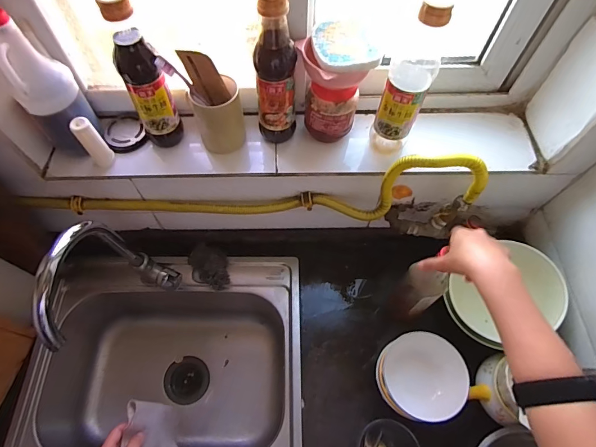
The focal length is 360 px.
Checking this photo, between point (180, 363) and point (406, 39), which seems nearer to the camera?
point (406, 39)

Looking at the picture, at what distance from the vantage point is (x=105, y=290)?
793 millimetres

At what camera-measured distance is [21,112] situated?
55.2 cm

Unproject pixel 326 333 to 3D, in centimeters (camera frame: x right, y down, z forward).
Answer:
(5.8, 23.0, 74.5)

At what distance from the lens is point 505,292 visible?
15.67 inches

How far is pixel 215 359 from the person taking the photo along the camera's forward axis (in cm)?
89.6

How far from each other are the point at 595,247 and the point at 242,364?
75.7 centimetres

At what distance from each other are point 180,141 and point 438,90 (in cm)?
47.6

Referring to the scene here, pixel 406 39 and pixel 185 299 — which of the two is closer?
pixel 406 39

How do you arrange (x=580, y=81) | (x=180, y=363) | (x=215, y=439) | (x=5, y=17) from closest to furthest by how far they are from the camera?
(x=5, y=17) < (x=580, y=81) < (x=215, y=439) < (x=180, y=363)

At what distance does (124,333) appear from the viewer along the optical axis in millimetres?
876

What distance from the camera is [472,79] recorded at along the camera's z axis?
2.189ft

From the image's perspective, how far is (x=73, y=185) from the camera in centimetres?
65.9

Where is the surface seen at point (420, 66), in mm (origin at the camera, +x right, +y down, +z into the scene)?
(162, -208, 506)

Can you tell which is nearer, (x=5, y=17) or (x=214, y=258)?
(x=5, y=17)

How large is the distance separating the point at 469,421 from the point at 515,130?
539 millimetres

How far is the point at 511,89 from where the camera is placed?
686 millimetres

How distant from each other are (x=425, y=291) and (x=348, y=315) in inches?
7.87

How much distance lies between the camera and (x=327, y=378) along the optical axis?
69.9 cm

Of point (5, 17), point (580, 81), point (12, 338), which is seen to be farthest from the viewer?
point (12, 338)

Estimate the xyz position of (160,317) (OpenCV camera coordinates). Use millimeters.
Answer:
(-356, 244, 910)

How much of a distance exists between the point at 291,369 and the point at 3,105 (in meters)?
0.65

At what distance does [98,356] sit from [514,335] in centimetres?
86.2
